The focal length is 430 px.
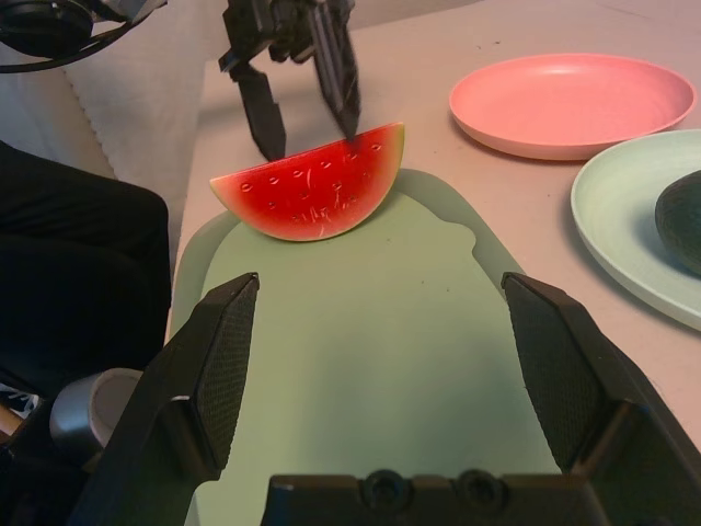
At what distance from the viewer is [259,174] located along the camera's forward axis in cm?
27.6

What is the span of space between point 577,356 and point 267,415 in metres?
0.154

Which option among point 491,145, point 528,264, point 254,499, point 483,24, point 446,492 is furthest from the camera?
point 483,24

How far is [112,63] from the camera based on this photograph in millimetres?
1030

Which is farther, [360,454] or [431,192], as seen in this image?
[431,192]

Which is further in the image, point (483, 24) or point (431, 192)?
point (483, 24)

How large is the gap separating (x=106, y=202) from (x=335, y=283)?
0.630 m

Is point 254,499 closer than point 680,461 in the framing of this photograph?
No

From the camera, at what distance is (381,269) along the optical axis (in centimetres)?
26.7

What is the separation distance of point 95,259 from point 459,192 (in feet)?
1.570

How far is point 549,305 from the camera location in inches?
3.91

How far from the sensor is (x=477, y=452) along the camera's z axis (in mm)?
178

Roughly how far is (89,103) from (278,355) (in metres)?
1.163

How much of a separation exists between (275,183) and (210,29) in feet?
2.897

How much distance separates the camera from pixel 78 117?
1099mm

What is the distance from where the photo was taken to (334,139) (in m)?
0.421

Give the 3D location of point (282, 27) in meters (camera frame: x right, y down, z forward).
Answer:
(-0.043, -0.158, 0.289)

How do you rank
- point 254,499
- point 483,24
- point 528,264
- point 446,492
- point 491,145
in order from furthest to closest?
point 483,24 → point 491,145 → point 528,264 → point 254,499 → point 446,492

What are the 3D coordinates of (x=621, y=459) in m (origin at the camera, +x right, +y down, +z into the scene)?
(0.049, 0.035, 0.076)

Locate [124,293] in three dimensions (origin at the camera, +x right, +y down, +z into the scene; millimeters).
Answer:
(-303, 43, 589)

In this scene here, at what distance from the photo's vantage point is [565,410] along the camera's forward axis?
0.088 meters

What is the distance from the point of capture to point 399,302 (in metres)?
0.244

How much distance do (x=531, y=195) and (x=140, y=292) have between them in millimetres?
532
